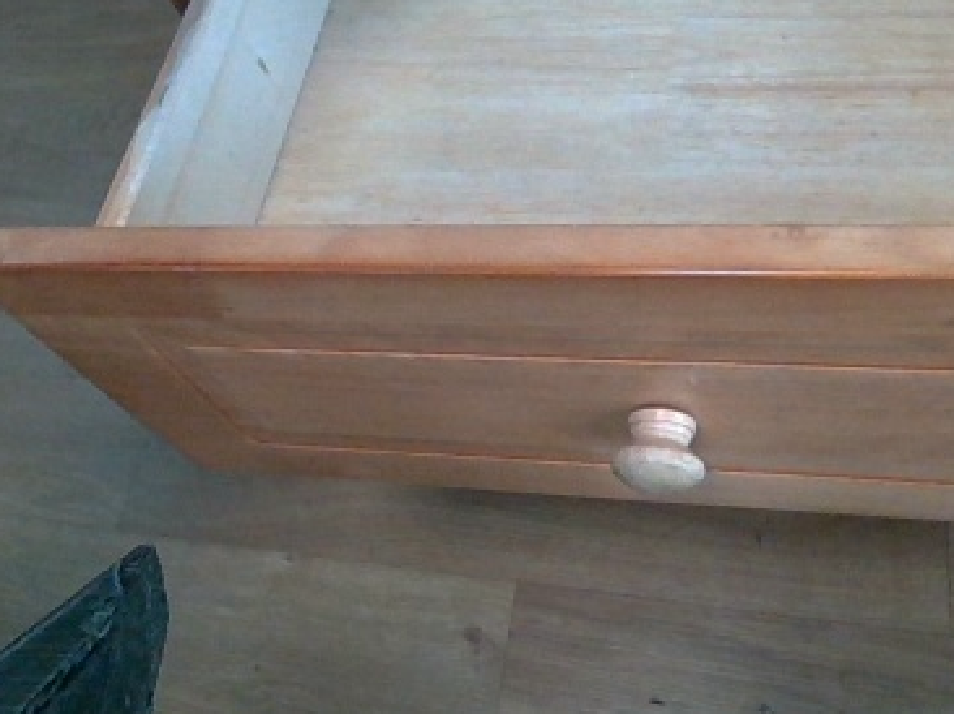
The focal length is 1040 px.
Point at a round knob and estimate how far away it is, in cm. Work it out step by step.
Pixel: (655, 465)
Endpoints: (659, 407), (659, 493)
Size in the image = 493 - 407 = 86 px
True size ~ 2.3 cm
Distance = focal length * true size / size in the image = 1040 * 2.3 / 86 = 27.8 cm
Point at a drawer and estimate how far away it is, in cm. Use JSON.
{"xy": [835, 100], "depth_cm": 37.2}
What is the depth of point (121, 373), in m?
0.322
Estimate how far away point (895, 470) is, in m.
0.294
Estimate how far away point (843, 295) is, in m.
0.218
